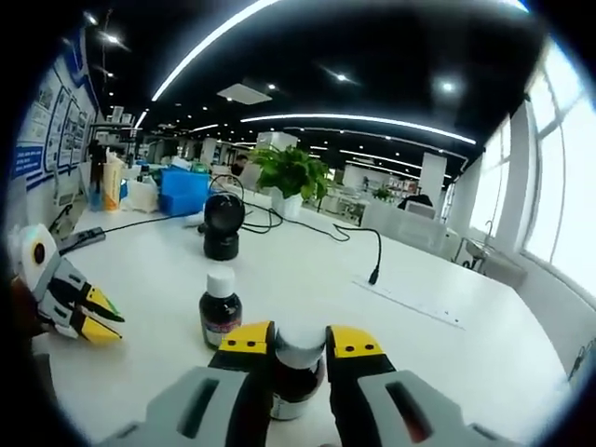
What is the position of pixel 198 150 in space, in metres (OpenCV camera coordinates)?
(-3.328, -2.440, 5.012)

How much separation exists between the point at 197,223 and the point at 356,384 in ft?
1.882

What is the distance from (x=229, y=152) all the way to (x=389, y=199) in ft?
14.498

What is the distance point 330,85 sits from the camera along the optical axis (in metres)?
2.798

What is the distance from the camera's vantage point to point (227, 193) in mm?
375

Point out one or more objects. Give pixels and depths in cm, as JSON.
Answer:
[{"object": "medicine bottle", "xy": [296, 372], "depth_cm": 9.5}, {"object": "white table", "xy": [307, 270], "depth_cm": 43.9}]

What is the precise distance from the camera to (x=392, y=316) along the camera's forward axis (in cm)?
32.1

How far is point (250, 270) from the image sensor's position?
1.254 ft

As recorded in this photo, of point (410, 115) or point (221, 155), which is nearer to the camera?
point (410, 115)

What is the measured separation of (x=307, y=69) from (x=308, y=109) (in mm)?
1491

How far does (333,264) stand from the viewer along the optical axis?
19.85 inches

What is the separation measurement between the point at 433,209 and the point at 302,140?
4.545 meters

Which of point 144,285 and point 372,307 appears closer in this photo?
point 144,285

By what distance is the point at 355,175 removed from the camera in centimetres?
521.3

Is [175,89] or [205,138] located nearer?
[175,89]

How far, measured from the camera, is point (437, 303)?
382mm

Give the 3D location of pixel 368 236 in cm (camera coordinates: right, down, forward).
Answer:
(28.5, 2.9, 89.4)

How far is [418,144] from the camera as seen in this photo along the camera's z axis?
13.579ft
